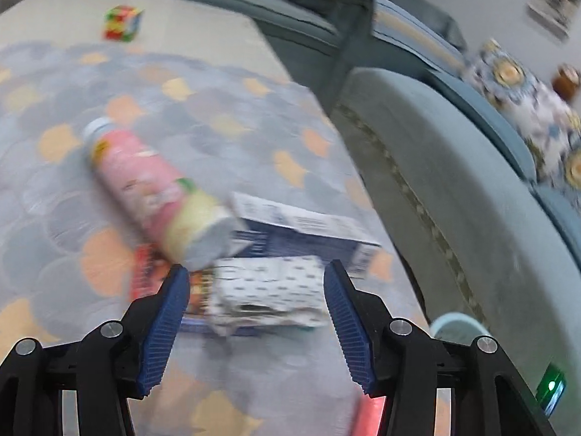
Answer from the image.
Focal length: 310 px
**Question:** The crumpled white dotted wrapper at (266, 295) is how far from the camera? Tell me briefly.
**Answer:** Roughly 20.0cm from the viewpoint.

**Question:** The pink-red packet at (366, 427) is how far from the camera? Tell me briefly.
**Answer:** Roughly 16.6cm from the viewpoint.

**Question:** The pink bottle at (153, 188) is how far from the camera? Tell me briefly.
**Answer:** Roughly 19.5cm from the viewpoint.

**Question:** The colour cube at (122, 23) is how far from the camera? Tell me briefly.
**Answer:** Roughly 45.5cm from the viewpoint.

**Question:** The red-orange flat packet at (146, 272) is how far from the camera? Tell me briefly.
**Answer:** Roughly 19.7cm from the viewpoint.

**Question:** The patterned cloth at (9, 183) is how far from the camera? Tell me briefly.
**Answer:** Roughly 20.7cm from the viewpoint.

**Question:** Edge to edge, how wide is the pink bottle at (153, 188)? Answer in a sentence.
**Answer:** It's about 4.9cm across.

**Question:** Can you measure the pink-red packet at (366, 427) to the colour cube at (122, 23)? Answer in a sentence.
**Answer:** I'd say 64.5cm.

